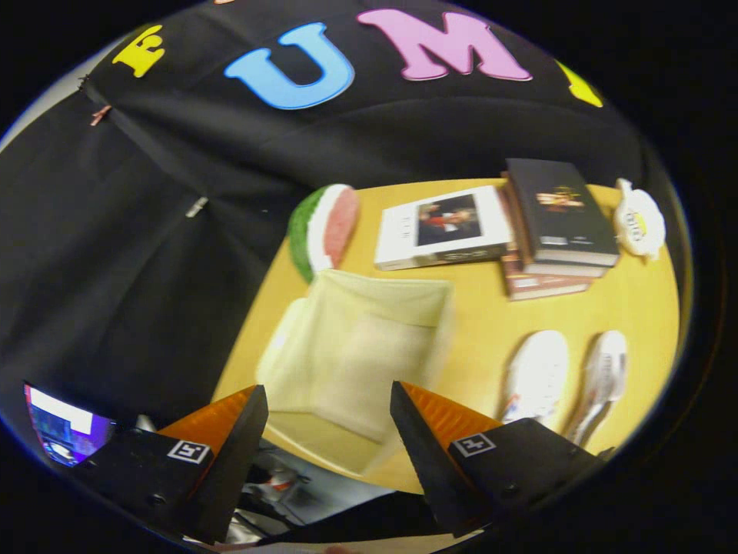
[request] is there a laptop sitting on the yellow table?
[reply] No, no laptop there.
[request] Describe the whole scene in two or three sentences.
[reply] A wrist camera looks at a yellow tabletop holding an empty cream bin, a watermelon-like item, some books, a pair of white shoes and a small white object at the far right. Black fabric hangs behind and beside the table, with big colored letters on it. Two gripper fingers with orange inner parts and square markers show at the bottom.
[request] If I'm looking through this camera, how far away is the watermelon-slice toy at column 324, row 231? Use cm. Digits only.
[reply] 52.4
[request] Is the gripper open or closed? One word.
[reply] Open
